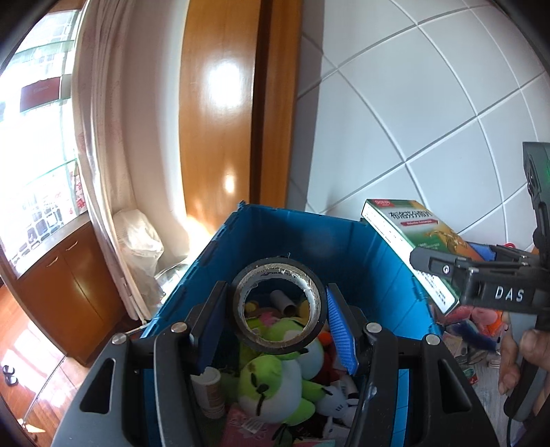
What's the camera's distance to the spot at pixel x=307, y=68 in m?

0.581

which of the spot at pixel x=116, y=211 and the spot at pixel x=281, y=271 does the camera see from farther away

spot at pixel x=116, y=211

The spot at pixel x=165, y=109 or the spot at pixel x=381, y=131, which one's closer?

spot at pixel x=381, y=131

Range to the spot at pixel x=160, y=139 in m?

0.890

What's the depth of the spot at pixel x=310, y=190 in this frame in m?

0.823

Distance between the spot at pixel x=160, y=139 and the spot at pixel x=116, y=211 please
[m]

0.513

